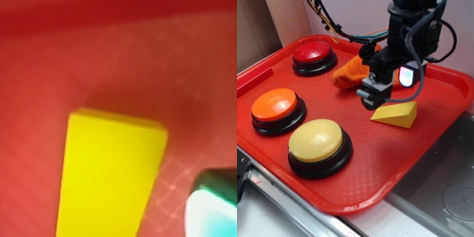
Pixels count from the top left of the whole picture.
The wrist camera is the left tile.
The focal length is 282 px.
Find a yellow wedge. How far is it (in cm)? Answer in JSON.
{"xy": [107, 185], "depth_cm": 9.4}
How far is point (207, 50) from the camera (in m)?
0.102
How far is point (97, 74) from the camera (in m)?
0.108
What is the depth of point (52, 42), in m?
0.109
